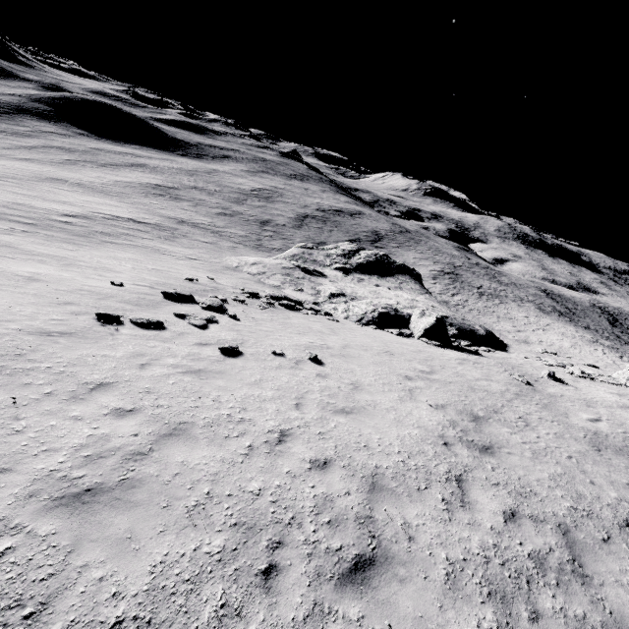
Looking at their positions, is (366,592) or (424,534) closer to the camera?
(366,592)

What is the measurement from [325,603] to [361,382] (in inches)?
273

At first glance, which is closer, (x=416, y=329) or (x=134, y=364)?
(x=134, y=364)

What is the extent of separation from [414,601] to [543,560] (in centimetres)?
312

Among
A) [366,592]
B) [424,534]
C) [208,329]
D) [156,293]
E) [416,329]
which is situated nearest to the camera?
[366,592]

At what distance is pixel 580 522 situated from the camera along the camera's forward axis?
696cm

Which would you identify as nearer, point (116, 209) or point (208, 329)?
point (208, 329)

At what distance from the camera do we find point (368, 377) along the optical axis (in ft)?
37.2

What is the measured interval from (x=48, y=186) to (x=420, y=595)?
5297cm

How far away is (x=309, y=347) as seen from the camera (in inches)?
505

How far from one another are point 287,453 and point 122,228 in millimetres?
31365

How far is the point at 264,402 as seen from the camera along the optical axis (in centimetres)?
800

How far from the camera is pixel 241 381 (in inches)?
341

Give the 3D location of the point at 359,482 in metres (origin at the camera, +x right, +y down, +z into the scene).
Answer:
(0.90, 3.36, 6.30)

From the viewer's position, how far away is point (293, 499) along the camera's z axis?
5.48 metres

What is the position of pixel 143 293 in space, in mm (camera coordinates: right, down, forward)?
(-7887, -977, 14547)

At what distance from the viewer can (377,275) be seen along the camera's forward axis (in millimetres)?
41656

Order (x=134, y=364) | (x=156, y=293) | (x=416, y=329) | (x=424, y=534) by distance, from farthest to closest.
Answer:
(x=416, y=329) → (x=156, y=293) → (x=134, y=364) → (x=424, y=534)

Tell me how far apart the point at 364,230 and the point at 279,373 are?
7445 centimetres

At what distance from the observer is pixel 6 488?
4.32 m

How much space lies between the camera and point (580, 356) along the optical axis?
35531 mm

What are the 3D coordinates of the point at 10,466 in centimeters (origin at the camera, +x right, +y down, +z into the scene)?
(-448, 224, 463)

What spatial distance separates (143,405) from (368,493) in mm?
4934
